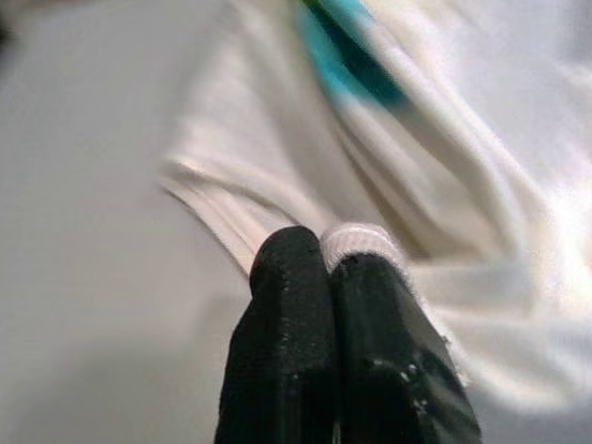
Prompt: Looking at this photo, what's the depth of the surface at (283, 267)? Tell me briefly.
Response: Close to 75 mm.

Prompt: Report the depth value at the surface at (272, 245). Tell me briefly.
Response: 84 mm.

Prompt: What's the depth of the surface at (235, 138) in this frame? Answer in a sentence.
Response: That's 223 mm.

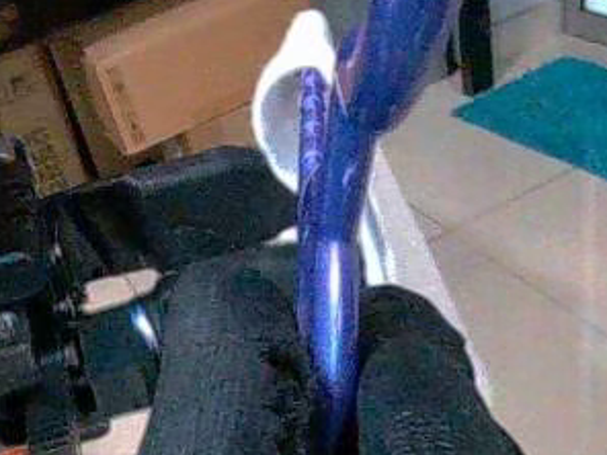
Prompt: Looking at this photo, what's the depth of the surface at (81, 300)? Tell me briefly.
Response: Close to 180 mm.

Prompt: Report the depth value at the surface at (378, 72). Tell me briefly.
Response: 66 mm.

Prompt: What's the depth of the surface at (199, 404) in this frame? Answer in a sentence.
Response: That's 66 mm.

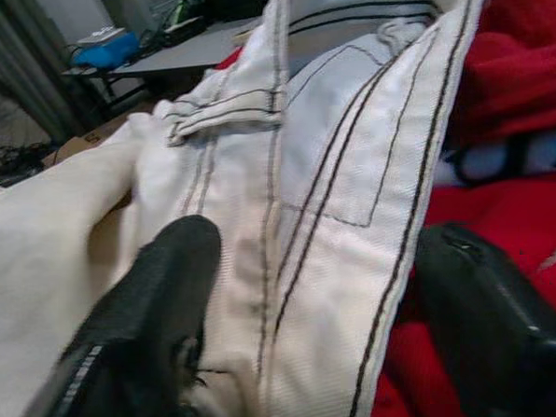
Prompt: Looking at this photo, what's the depth of the surface at (540, 118)? Tell me briefly.
Response: Close to 110 mm.

Prompt: Report the depth value at the surface at (133, 205). Tell me briefly.
Response: 143 mm.

Prompt: What's the depth of the surface at (308, 132) in this frame? Answer in a sentence.
Response: That's 129 mm.

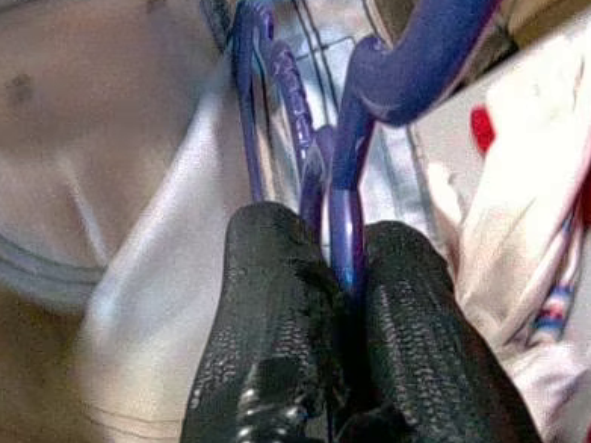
Prompt: Looking at this photo, what's the depth of the surface at (340, 159)? Tell me briefly.
Response: Close to 84 mm.

Prompt: Report the depth value at the surface at (485, 387). Tell me briefly.
Response: 62 mm.

Prompt: What's the depth of the surface at (371, 118) in this frame? Answer in a sentence.
Response: That's 73 mm.

